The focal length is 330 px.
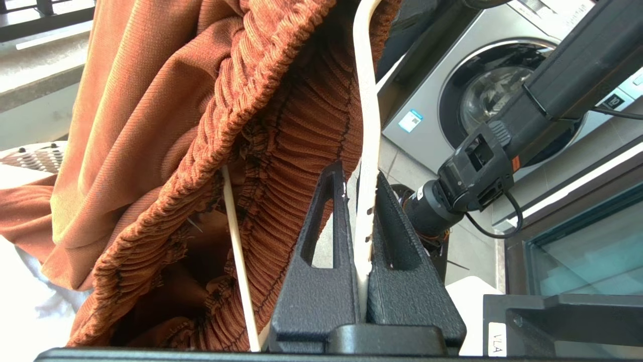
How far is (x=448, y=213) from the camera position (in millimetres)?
482

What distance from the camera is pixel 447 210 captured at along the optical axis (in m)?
0.48
